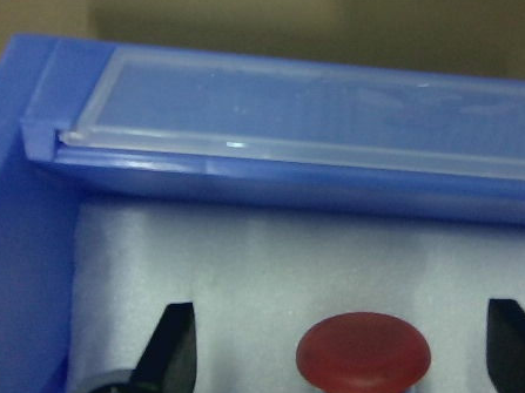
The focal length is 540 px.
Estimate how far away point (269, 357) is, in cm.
17.7
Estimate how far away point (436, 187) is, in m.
0.14
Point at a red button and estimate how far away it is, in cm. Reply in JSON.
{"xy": [364, 358], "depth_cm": 14.9}
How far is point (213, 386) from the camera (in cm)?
17.6
